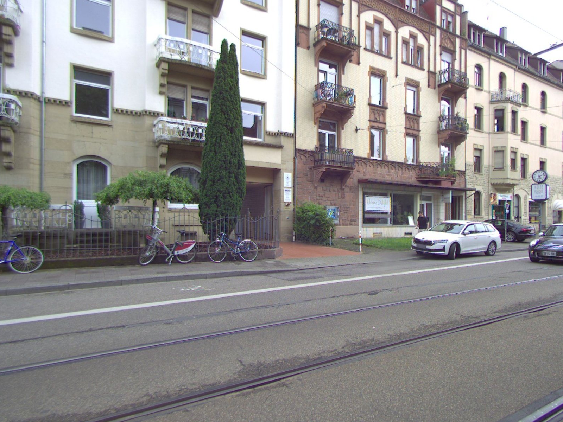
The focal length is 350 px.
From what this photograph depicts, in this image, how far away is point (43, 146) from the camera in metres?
14.2

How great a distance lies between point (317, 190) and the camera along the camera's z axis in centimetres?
2059

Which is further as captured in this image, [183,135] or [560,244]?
[183,135]

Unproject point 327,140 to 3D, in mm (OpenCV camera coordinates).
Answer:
(3341, -4915, 25192)

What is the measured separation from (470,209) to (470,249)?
915 inches

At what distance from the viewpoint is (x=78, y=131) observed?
48.4 ft

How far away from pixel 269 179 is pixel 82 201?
29.9 ft

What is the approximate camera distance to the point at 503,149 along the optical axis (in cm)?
2897

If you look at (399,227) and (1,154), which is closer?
(1,154)

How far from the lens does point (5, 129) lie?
12.7 meters

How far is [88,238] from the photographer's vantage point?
1199cm

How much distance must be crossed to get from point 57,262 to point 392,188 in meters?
20.1

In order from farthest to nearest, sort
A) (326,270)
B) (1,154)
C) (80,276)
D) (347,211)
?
(347,211), (1,154), (326,270), (80,276)

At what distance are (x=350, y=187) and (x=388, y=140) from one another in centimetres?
479

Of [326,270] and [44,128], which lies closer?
[326,270]

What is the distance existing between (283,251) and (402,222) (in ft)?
46.7

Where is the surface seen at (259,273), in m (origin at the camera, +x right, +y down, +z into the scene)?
(-0.60, 1.64, 9.47)

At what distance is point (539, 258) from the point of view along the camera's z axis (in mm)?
12438

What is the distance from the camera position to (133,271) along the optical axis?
8818mm

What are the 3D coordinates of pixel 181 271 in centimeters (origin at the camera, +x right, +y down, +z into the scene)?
(-256, 150, 906)

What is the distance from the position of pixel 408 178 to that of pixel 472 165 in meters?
8.82

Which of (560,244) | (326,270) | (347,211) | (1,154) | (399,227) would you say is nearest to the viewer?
(326,270)

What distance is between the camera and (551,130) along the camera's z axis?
117 feet
